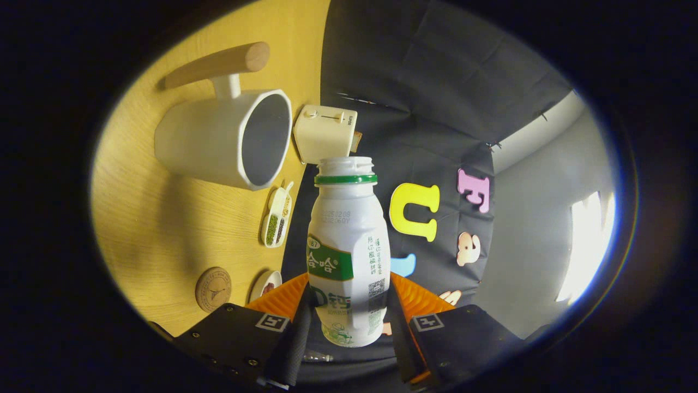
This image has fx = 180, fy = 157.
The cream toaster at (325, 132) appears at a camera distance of 42.9 centimeters.
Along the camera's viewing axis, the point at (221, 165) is 8.9 centimeters out.
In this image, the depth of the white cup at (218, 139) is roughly 7.8 centimeters.
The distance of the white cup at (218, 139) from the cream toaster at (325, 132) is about 38.9 centimeters.
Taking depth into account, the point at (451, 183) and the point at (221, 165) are 115.5 centimeters apart.
